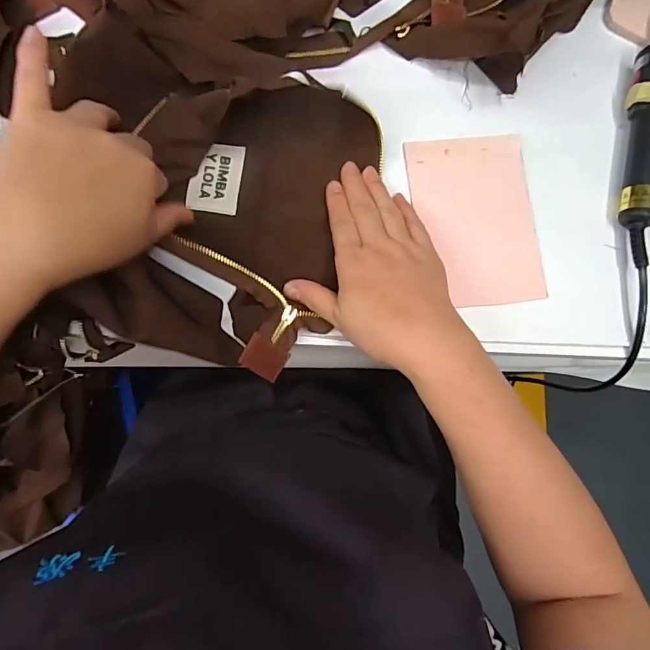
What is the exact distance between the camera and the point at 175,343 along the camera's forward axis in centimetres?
30.9

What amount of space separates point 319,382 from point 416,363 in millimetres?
260

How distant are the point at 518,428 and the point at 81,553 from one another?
0.264 meters

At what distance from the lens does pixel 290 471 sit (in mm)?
354

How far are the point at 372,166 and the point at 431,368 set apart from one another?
0.186 meters

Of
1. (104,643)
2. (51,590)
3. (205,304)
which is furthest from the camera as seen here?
(205,304)

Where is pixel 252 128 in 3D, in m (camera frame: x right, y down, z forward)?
(-0.059, -0.164, 0.377)

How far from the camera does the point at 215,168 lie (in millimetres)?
380

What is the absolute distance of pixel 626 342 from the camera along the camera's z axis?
366 millimetres

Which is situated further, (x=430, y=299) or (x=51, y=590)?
(x=430, y=299)

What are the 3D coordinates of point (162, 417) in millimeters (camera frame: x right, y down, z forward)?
(-177, 101, 508)

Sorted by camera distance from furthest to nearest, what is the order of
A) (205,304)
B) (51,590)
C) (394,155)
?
(394,155), (205,304), (51,590)

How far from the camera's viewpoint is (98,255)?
264mm

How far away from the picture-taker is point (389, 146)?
0.384 meters

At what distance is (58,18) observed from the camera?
39.0 cm

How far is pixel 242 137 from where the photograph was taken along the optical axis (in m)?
0.379

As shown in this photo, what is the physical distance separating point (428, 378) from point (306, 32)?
0.328m

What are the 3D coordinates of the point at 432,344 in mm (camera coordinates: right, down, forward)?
(71, 13, 291)

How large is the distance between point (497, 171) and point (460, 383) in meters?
0.203

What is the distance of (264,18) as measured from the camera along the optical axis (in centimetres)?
35.7

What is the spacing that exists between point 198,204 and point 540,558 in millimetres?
360

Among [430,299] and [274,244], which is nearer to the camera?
[430,299]

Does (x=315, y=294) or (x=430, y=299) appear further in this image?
(x=315, y=294)
